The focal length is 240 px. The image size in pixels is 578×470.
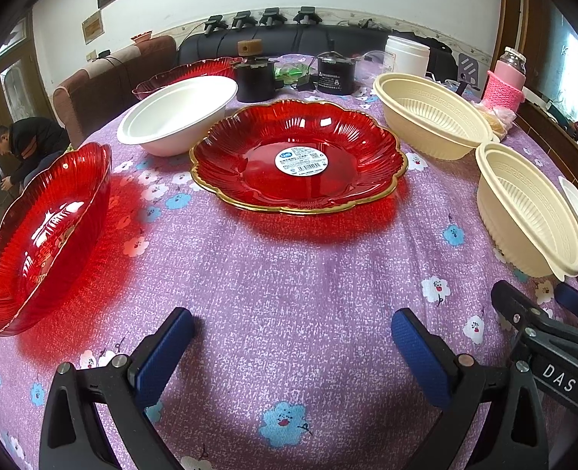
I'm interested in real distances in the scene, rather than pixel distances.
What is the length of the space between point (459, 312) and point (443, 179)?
12.4 centimetres

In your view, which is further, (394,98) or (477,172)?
(394,98)

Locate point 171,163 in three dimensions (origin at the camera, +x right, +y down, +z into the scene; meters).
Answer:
(-0.113, -0.069, 0.198)

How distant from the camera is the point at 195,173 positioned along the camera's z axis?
0.140 meters

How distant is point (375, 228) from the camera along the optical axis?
143mm

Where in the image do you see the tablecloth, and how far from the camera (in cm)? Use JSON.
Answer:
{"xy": [295, 275], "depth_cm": 12.6}

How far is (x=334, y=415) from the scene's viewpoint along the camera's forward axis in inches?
3.14

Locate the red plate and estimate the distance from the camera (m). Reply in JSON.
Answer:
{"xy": [298, 160], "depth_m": 0.188}

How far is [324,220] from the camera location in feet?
0.488

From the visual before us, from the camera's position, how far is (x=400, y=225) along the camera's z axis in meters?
0.144

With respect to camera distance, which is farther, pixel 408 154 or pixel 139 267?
pixel 408 154

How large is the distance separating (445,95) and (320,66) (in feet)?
0.603

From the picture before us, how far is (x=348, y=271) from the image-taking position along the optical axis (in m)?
0.125

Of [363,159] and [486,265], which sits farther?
[363,159]

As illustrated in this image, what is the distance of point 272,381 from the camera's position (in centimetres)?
9.1

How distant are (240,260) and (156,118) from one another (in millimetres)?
213

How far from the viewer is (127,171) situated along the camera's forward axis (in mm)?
195

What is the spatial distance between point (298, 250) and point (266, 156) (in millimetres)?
98

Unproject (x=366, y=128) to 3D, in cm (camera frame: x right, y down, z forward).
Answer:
(6.9, -9.7, 18.8)
